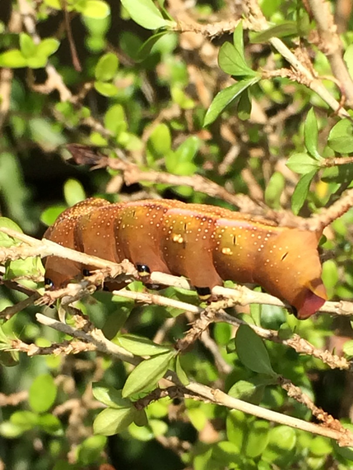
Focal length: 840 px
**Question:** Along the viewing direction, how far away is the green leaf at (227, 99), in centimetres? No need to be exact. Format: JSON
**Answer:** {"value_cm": 19}

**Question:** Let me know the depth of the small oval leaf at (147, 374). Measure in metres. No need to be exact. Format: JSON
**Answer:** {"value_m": 0.18}

